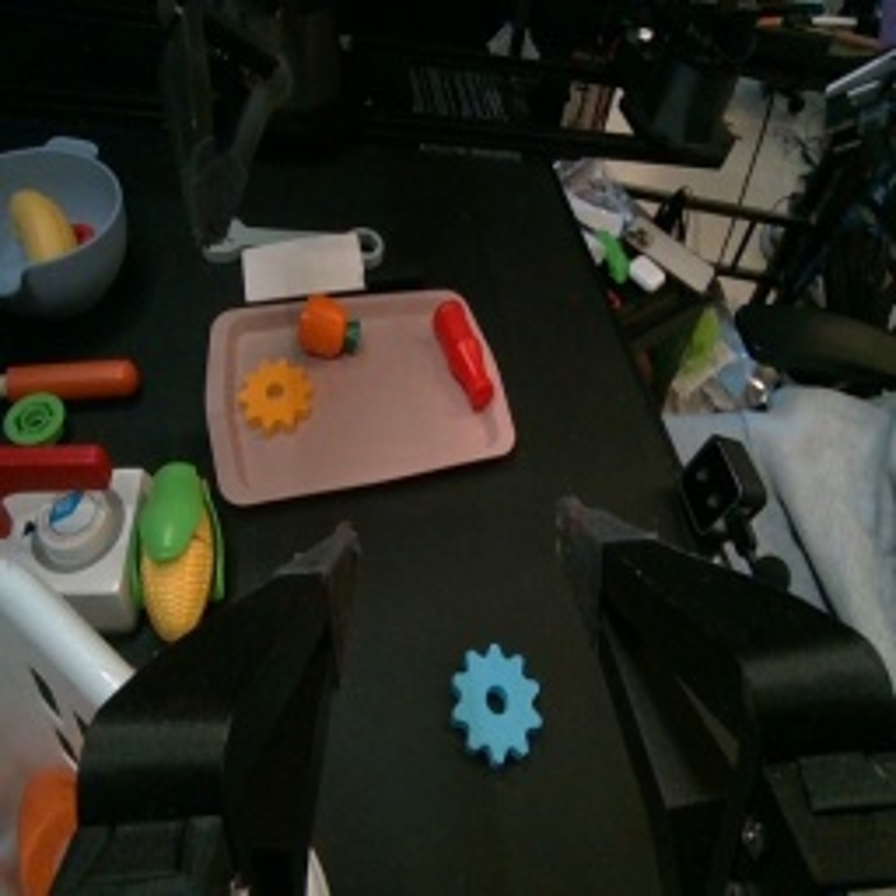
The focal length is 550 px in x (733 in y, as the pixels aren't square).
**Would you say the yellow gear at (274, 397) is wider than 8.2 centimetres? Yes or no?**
No

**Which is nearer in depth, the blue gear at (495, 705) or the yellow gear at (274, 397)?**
The blue gear

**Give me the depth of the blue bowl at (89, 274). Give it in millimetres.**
418 millimetres

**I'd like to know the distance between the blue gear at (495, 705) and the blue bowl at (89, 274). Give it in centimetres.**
38.4 centimetres

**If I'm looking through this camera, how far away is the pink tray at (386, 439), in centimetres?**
42.3 centimetres

